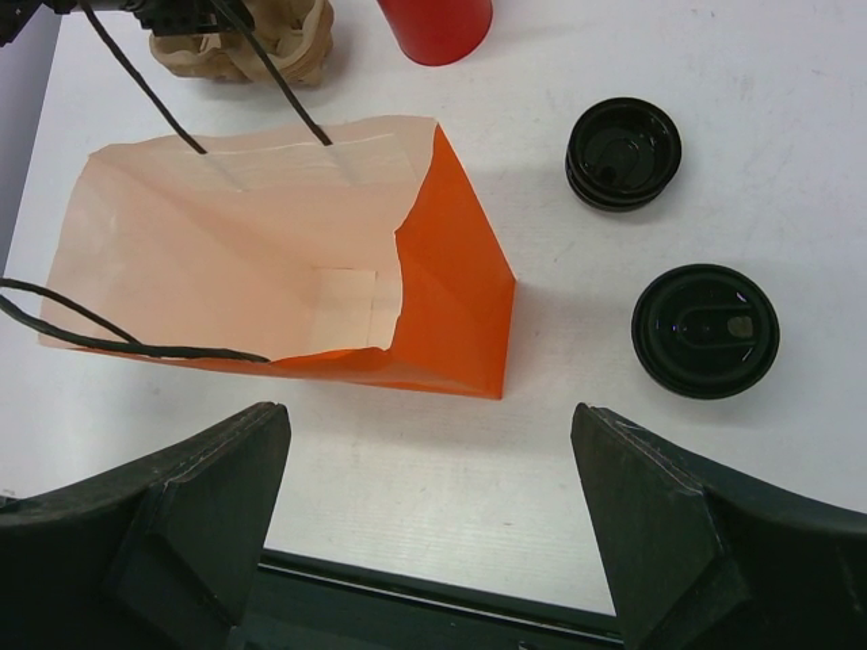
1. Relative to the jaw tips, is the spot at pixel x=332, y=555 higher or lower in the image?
lower
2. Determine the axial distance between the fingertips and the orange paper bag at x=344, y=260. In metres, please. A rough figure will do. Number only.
0.28
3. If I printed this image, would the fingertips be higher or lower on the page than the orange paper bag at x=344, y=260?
lower
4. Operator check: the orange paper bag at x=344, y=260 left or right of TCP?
left
